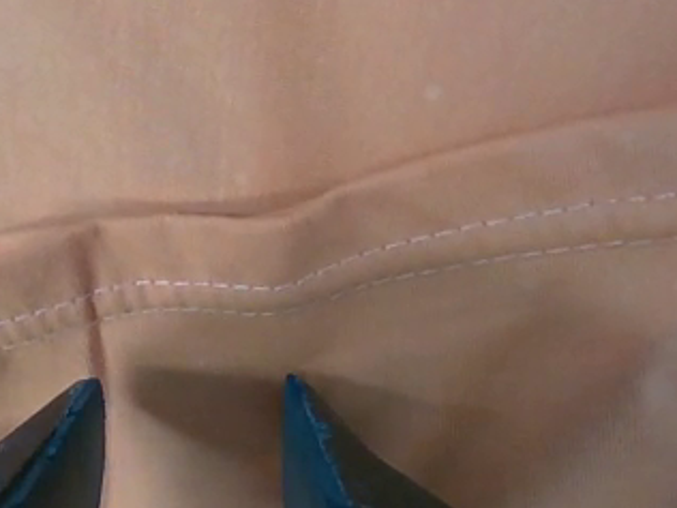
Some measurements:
Input: Give the depth of point (474, 116) relative to the camera.
Output: 12.9 cm.
Input: distance from camera to point (24, 20)?
Output: 14.4 cm.
Input: What is the true 3D distance from point (253, 204) to point (24, 20)?
Output: 5.3 cm.
Input: What is the depth value of point (61, 427)?
Output: 11.3 cm.
Input: How far away does point (562, 204) sit from the point where this was shot?
Output: 12.8 cm.
Input: How far is point (508, 416) from me, looking through this camera?
Output: 14.0 cm.
